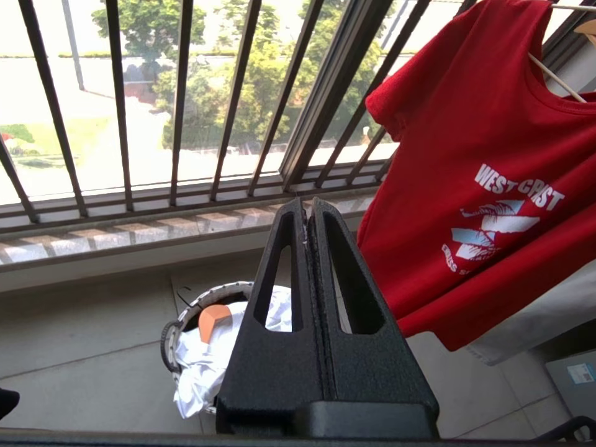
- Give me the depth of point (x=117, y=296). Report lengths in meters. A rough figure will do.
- roughly 1.31 meters
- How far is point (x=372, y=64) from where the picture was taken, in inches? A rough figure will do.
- roughly 42 inches
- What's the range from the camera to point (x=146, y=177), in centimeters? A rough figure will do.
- roughly 109 centimeters
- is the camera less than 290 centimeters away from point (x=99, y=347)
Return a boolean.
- true
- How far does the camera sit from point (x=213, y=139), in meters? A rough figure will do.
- roughly 1.06 meters
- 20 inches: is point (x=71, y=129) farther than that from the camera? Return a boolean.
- true
